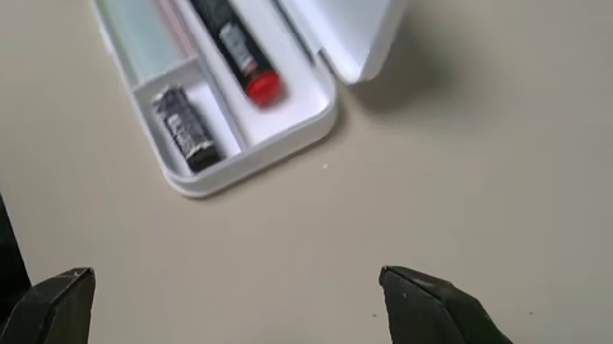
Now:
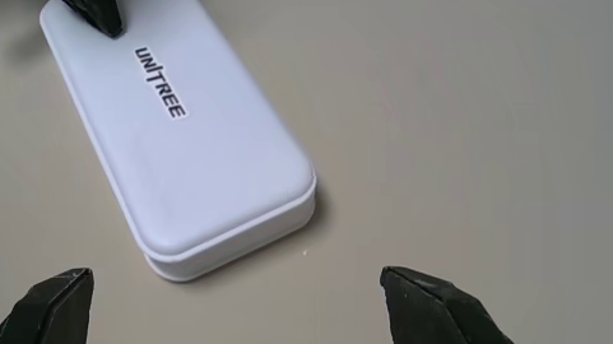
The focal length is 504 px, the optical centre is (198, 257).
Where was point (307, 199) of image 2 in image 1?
[326, 109]
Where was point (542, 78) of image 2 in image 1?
out of view
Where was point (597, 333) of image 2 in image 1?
out of view
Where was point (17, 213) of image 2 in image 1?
[47, 137]
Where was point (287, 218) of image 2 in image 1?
[305, 130]
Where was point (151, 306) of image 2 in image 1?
[172, 222]
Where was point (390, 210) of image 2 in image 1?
[417, 118]
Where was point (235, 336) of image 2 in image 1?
[251, 250]
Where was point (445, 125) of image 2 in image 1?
[487, 19]
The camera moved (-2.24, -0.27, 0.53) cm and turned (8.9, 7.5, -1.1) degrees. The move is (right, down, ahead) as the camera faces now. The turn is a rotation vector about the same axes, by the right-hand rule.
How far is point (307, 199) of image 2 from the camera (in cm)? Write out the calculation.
Match in image 1: (326, 109)
Lens distortion: small
Without the rotation = (326, 109) rotated by (-8.9, -7.5, 1.1) degrees = (257, 195)
Parallax in x = 257 - 307 = -50 px
Pixels from centre = 257 - 198 = 59 px
Depth = (focal length * move right - pixels from centre * move ahead) / parallax = (504 * (-2.24) - 59 * 0.53) / (-50) = (-1128.96 - 31.27) / (-50) = -1160.23 / (-50) = 23.2 cm
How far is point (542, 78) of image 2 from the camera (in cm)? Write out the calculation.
Match in image 1: out of view, so can't triangulate
Depth ~ 25.7 cm
